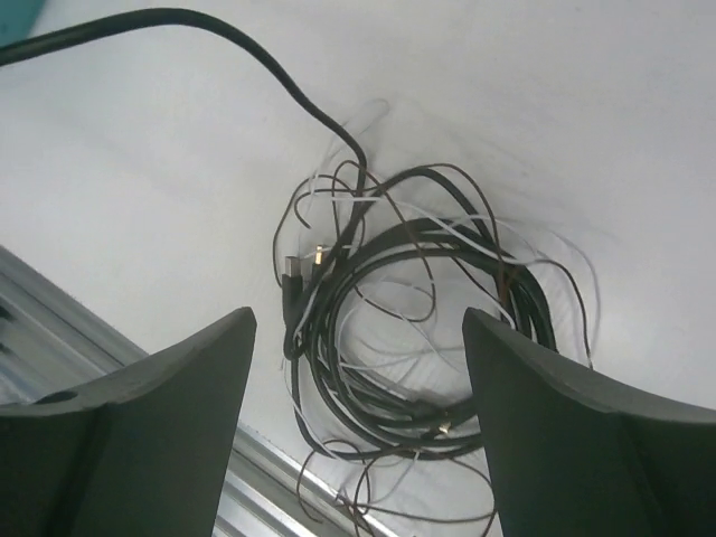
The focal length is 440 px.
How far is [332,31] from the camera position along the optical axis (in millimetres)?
299

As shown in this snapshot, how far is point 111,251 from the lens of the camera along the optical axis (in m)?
0.359

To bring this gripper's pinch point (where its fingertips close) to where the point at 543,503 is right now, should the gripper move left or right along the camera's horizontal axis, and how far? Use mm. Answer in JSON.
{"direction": "right", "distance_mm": 38}

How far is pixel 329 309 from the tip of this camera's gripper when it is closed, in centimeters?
15.3

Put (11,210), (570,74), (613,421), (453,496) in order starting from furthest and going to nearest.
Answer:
(11,210), (453,496), (570,74), (613,421)

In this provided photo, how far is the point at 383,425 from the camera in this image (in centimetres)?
30.0

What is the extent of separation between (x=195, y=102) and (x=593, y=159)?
0.924ft

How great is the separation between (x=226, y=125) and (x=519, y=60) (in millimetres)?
207

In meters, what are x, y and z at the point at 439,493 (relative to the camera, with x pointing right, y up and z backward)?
(0.055, -0.152, -0.300)

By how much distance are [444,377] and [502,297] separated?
0.221 ft

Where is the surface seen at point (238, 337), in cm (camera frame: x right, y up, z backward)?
(-3.7, -1.9, -13.3)

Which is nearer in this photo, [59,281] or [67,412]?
[67,412]

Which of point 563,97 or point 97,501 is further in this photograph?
point 563,97

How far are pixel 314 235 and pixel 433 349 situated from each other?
0.375ft

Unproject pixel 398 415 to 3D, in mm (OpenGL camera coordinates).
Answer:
(27, -98, -304)

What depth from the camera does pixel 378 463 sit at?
0.311 metres

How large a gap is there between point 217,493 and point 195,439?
2.6 cm

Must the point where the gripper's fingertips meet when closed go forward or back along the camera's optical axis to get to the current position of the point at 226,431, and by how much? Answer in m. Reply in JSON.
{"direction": "back", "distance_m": 0.027}

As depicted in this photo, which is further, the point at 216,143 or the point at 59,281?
the point at 59,281

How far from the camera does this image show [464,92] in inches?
11.01

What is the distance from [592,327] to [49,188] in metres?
0.436

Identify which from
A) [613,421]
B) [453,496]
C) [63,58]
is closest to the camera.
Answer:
[613,421]

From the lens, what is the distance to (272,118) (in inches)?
12.36

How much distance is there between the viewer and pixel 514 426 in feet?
0.335

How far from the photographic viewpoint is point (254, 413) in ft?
1.095

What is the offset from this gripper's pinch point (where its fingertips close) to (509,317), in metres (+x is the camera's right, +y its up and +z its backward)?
(0.096, -0.009, -0.125)

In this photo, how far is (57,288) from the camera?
0.376 metres
